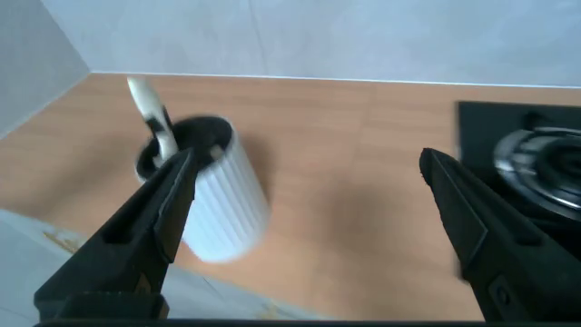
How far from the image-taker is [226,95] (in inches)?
33.15

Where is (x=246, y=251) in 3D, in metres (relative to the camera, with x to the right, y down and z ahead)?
(-0.071, 0.144, 0.492)

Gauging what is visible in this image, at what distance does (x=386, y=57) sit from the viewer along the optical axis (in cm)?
70.9

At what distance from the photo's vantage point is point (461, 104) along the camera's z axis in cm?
63.6

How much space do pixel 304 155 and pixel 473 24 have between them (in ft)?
1.423

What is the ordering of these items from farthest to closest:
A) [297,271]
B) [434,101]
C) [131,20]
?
[131,20] > [434,101] > [297,271]

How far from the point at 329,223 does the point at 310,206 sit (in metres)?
0.050

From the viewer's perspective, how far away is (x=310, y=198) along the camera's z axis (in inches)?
21.29

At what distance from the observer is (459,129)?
23.05 inches

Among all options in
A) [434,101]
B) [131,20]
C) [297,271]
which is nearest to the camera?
[297,271]

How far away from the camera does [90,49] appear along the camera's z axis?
106.8 centimetres

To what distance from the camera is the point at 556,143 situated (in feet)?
1.587

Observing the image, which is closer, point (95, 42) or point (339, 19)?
point (339, 19)

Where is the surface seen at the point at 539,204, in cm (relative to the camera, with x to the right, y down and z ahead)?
(38.0, 6.2, 44.7)

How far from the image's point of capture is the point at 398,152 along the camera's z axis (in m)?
0.580

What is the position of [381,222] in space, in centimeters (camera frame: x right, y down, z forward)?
(15.0, 9.6, 48.2)

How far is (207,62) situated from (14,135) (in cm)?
66.3

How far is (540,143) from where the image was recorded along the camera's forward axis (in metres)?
0.500

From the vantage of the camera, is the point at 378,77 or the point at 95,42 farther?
the point at 95,42

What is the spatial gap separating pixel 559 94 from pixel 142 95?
77.5 cm

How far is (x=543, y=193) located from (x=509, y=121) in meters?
0.186

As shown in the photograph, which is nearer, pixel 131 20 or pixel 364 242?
pixel 364 242

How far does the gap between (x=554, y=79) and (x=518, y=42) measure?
0.118m
